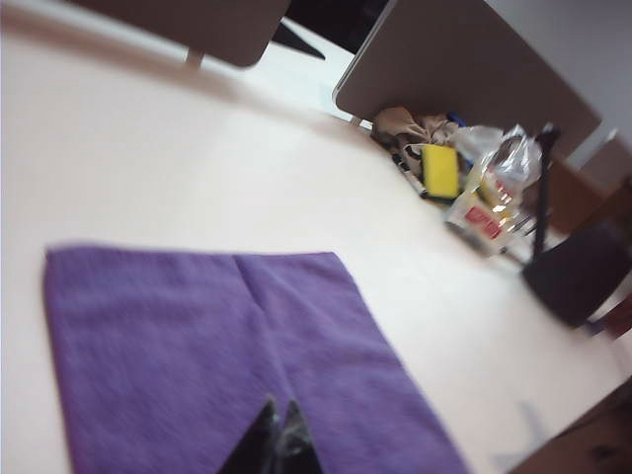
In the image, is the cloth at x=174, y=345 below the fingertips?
no

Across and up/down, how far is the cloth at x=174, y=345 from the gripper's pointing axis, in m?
0.093 metres to the left, 0.129 metres down

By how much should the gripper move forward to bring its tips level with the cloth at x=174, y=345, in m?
0.163 metres

